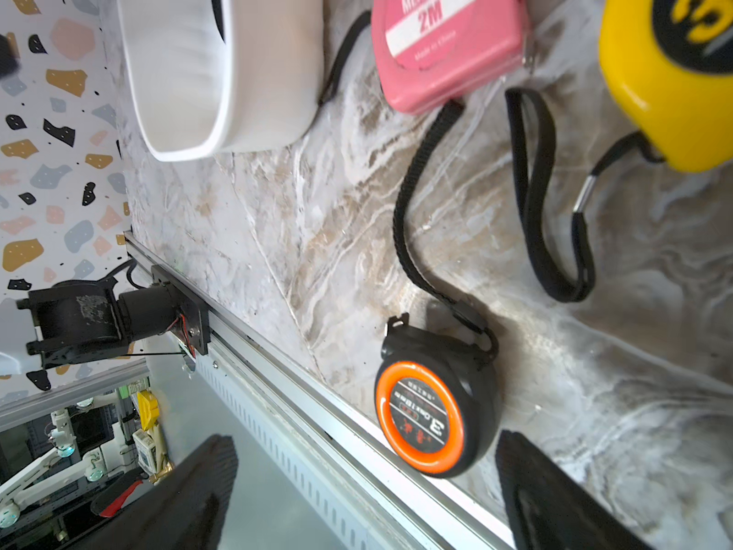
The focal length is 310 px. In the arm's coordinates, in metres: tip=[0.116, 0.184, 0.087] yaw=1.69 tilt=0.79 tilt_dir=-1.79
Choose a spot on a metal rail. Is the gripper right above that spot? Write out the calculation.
Metal rail: pixel (315, 429)
Where the gripper would land: (442, 389)
Error right in the picture ≈ -0.138 m
Error up in the picture ≈ -0.113 m
Picture right, in the arm's axes = (cos(yaw), sin(yaw)) = (cos(1.69), sin(1.69)) = (-0.119, 0.993)
Picture up, in the arm's axes = (-sin(yaw), cos(yaw)) = (-0.993, -0.119)
Move = error right · picture right + error up · picture up = -0.138 · (-0.119, 0.993) + (-0.113) · (-0.993, -0.119) = (0.129, -0.124) m
Target = tip + move = (0.116, 0.184) + (0.129, -0.124) = (0.245, 0.060) m
Distance to move = √(0.129² + (-0.124)²) = 0.179 m
Lined up (within 0.02 m)? 0.179 ≥ 0.02, so no
